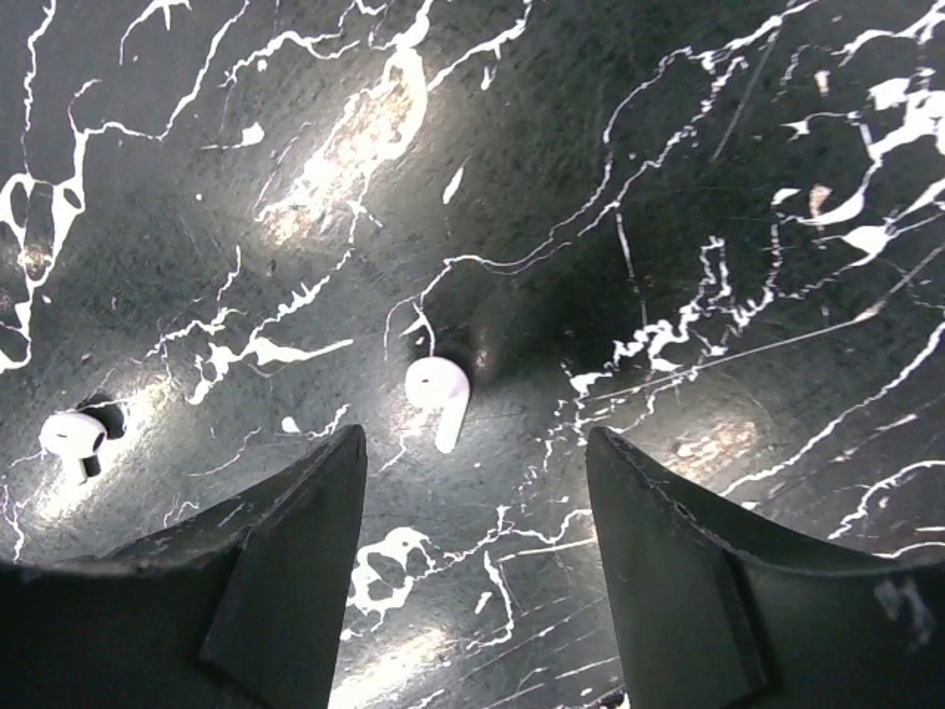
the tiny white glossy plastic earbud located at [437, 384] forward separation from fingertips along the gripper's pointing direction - 2.1 cm
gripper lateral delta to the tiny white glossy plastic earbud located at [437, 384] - 1.0 cm to the left
